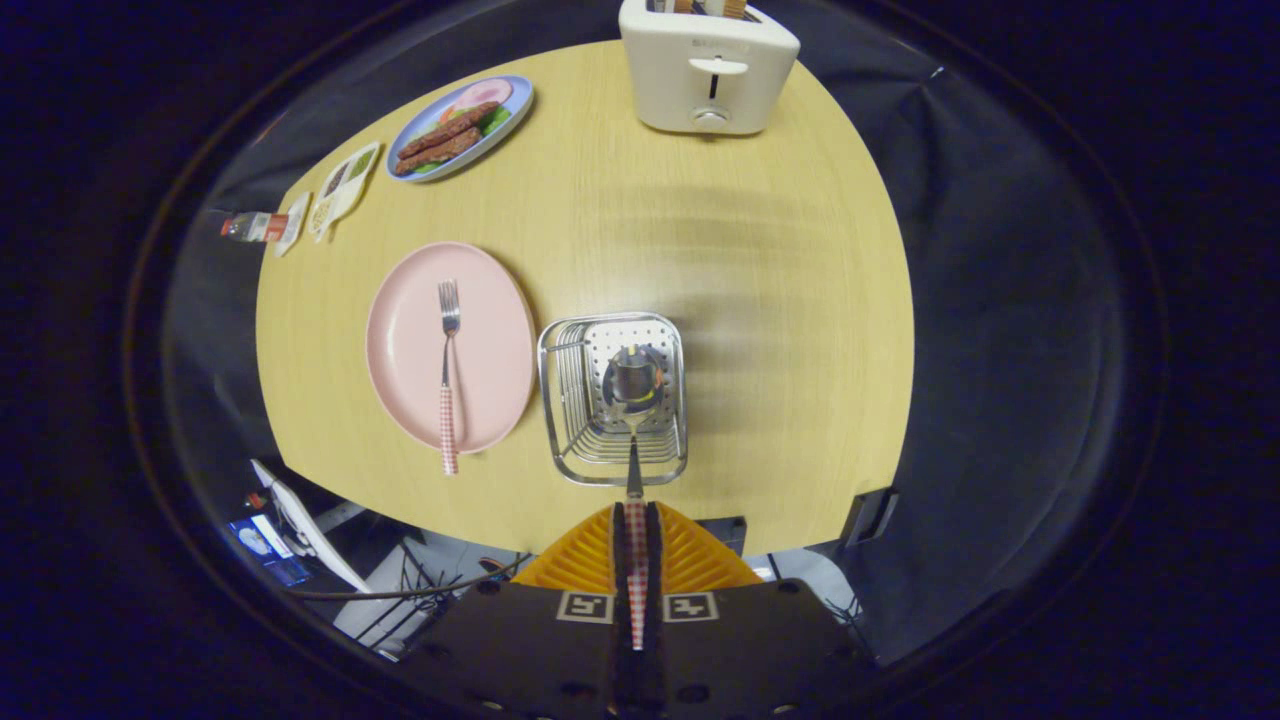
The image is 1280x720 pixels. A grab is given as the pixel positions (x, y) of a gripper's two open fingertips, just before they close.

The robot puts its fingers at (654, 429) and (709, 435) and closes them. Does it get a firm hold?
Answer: Yes

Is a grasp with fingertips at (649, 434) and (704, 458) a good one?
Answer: Yes

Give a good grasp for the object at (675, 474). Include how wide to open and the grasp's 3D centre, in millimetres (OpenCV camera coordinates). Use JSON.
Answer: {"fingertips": [[659, 410], [703, 419]], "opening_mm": 31, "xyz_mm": [22, 38, 217]}

